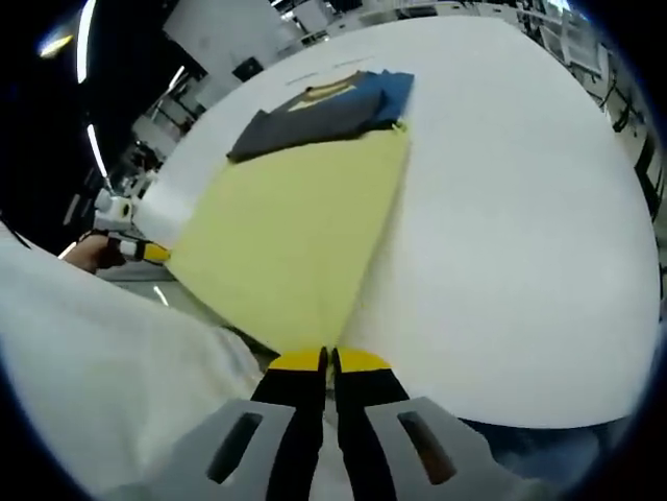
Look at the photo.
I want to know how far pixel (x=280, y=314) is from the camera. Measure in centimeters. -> 15.8 cm
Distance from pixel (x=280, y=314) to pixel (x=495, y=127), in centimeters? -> 26.5 cm
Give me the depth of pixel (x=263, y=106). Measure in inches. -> 19.7 in
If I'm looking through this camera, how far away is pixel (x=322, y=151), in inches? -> 9.4 in
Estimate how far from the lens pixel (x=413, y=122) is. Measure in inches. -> 7.9 in
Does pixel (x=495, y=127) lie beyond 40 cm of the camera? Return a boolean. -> false
